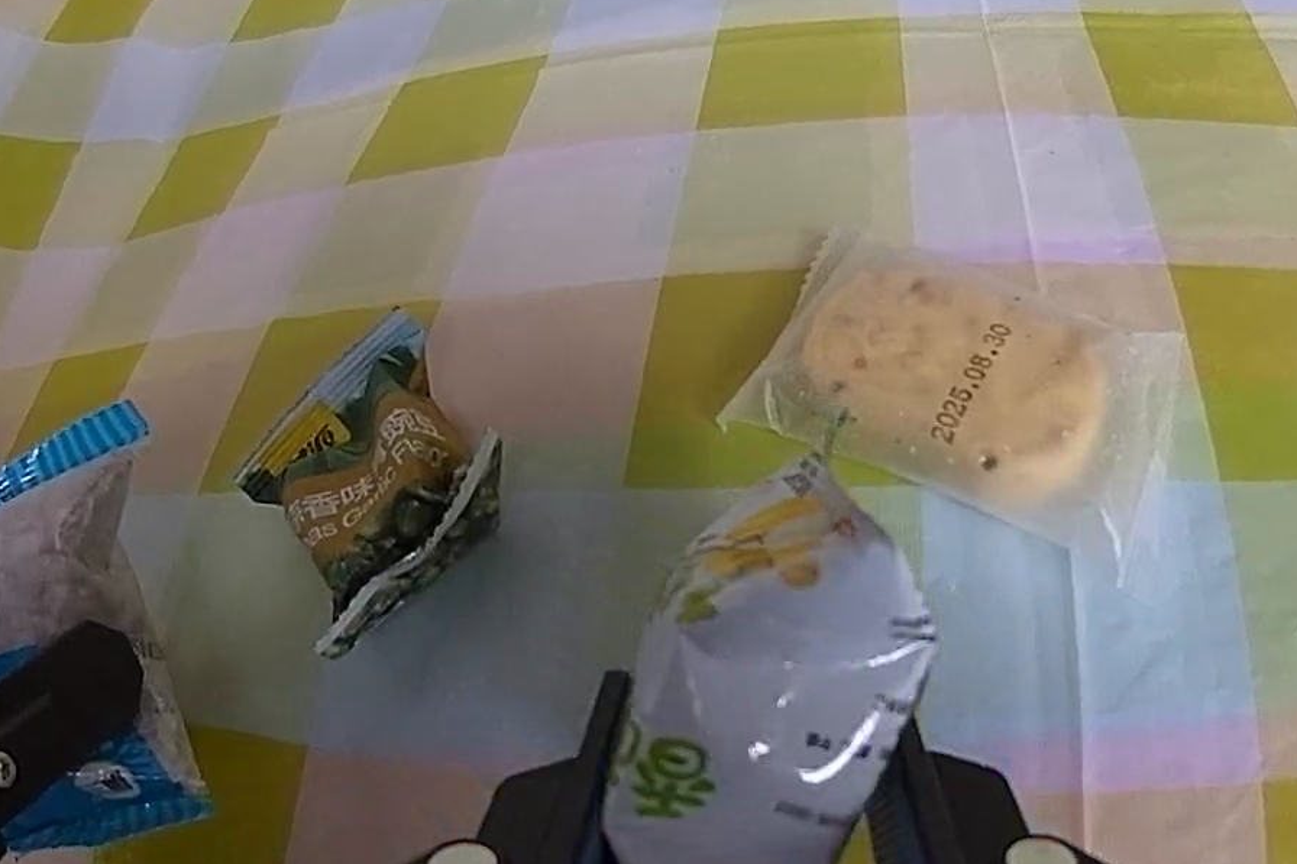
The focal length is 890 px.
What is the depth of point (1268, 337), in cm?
16.3
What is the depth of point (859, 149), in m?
0.21
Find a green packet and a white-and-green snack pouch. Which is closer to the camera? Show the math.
Green packet: at (384, 489), depth: about 15.1 cm
White-and-green snack pouch: at (786, 647), depth: about 9.0 cm
Depths: 9.0 < 15.1
Answer: white-and-green snack pouch
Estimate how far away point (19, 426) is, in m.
0.22
